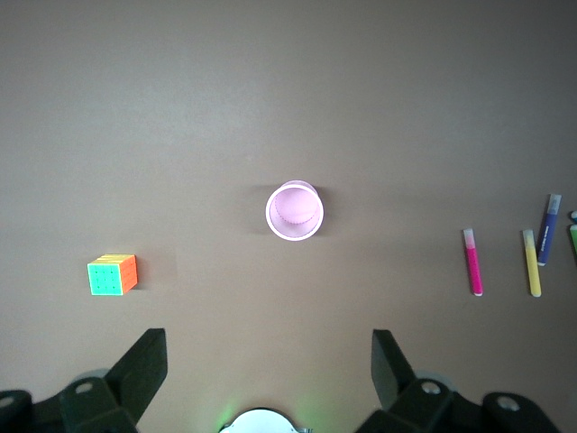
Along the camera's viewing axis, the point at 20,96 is 625 mm out.
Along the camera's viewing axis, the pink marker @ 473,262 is 640 mm out.
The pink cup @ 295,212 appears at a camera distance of 634 mm.
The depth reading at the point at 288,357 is 706 mm.
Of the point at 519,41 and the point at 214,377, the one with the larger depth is the point at 214,377.
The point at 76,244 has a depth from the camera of 677 mm.
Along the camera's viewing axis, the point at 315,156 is 623 mm out.
